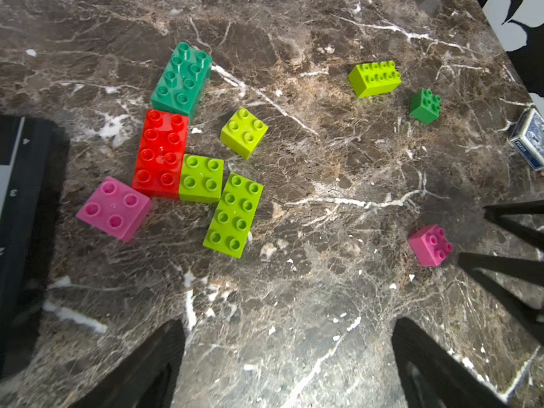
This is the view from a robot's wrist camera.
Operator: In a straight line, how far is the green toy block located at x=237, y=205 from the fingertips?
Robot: about 0.122m
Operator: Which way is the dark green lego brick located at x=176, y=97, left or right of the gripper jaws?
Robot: left
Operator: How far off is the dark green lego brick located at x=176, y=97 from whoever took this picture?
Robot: about 0.201m
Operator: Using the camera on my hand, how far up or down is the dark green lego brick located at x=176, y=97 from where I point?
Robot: up 0.066m
